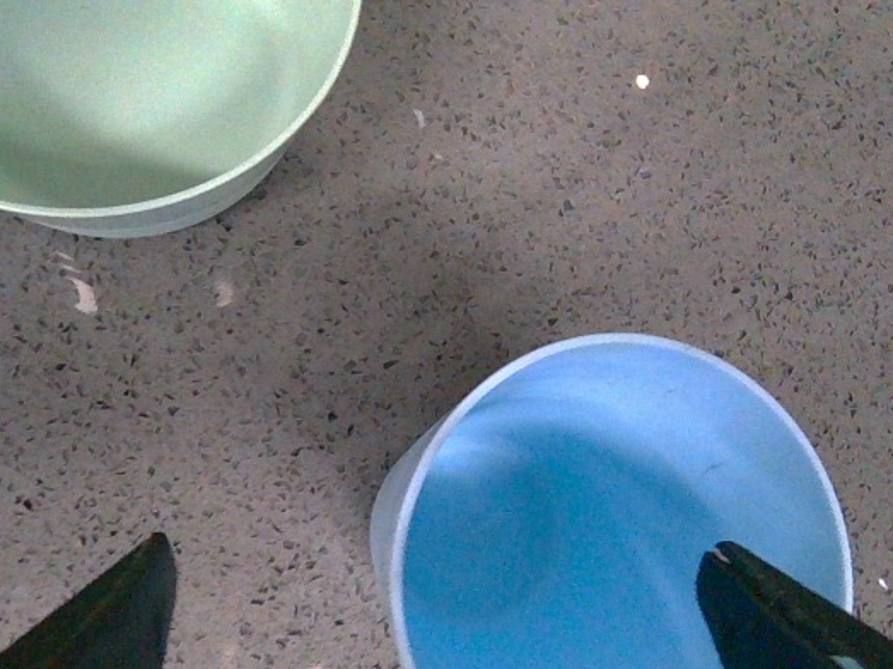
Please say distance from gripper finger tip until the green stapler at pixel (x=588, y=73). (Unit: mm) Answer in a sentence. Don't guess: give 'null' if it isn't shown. null
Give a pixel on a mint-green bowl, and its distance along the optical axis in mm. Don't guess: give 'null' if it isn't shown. (x=82, y=103), 177 millimetres
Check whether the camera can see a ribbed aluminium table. No.
